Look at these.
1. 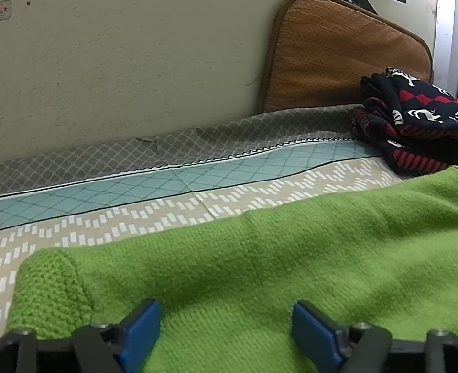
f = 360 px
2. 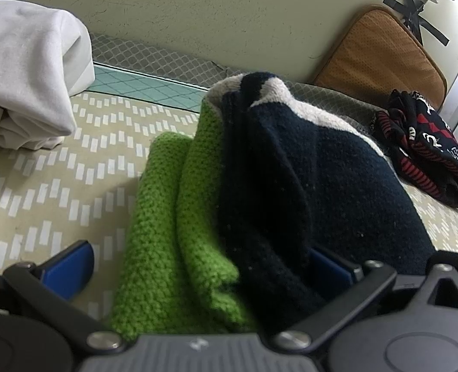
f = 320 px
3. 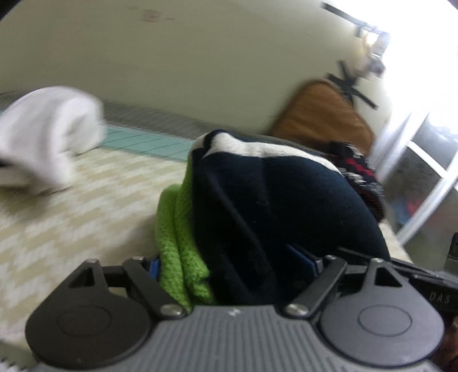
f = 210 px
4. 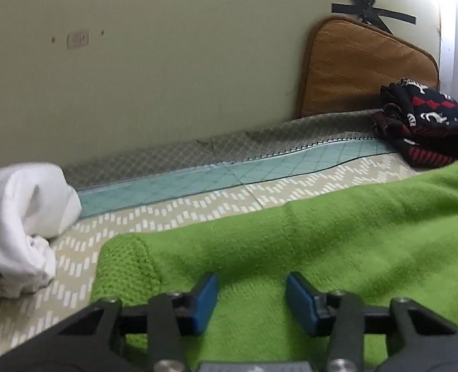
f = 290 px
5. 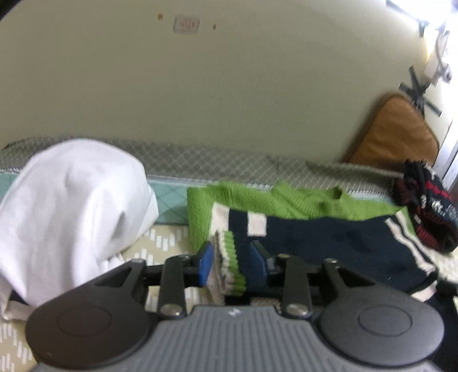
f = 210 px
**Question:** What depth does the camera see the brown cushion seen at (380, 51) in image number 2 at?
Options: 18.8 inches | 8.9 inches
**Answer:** 18.8 inches

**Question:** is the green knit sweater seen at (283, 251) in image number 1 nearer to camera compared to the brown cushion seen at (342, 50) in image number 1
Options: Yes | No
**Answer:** Yes

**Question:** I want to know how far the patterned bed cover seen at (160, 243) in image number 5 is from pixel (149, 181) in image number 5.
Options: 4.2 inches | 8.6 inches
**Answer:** 4.2 inches

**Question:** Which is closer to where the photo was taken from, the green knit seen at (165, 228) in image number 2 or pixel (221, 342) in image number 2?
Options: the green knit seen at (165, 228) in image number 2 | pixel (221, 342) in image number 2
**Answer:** pixel (221, 342) in image number 2

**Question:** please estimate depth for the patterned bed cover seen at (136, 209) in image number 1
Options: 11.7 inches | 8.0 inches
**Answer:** 11.7 inches

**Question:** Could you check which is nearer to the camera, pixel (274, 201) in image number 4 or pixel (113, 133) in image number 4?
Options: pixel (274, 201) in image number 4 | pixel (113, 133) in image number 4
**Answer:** pixel (274, 201) in image number 4

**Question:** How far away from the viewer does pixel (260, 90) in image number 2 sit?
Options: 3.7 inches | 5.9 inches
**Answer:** 5.9 inches

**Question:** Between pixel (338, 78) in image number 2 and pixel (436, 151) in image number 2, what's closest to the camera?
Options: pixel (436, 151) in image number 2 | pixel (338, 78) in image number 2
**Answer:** pixel (436, 151) in image number 2

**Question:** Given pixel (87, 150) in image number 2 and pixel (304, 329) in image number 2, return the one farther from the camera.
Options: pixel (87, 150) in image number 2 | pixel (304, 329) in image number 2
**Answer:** pixel (87, 150) in image number 2

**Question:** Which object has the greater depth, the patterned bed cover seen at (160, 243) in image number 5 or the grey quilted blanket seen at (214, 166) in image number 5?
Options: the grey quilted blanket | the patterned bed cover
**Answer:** the grey quilted blanket

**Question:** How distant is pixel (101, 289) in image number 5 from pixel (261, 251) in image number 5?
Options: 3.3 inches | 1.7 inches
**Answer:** 3.3 inches

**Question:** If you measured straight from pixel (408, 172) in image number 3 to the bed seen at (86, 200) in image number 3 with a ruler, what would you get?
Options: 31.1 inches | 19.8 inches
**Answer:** 31.1 inches

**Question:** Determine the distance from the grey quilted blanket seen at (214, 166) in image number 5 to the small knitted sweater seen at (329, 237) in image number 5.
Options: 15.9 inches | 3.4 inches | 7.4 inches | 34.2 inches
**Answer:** 7.4 inches

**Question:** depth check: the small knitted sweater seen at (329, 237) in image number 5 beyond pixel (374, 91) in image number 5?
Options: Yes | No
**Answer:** No

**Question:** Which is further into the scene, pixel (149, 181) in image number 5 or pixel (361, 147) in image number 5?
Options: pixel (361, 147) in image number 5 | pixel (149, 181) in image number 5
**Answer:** pixel (361, 147) in image number 5

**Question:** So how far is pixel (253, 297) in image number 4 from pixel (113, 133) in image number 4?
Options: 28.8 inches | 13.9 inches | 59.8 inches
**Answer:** 13.9 inches

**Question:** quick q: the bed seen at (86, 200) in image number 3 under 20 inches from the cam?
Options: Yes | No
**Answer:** Yes

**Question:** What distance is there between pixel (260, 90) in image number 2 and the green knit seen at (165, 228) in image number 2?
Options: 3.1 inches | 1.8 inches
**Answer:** 3.1 inches

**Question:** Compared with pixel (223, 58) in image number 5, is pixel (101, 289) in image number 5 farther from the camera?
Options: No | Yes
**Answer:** No

